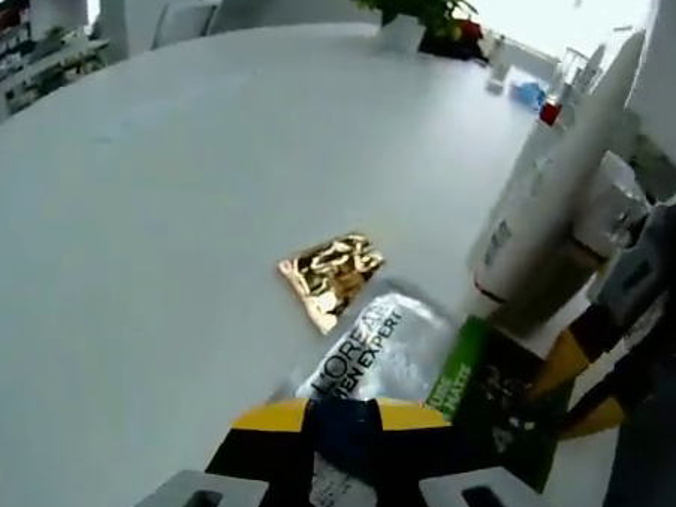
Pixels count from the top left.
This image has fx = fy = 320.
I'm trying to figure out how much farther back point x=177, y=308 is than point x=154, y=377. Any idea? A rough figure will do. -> roughly 3 cm
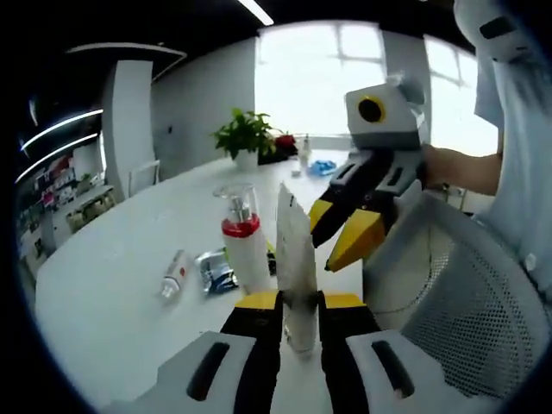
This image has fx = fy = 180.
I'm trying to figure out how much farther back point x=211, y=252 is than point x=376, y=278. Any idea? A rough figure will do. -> roughly 7 cm
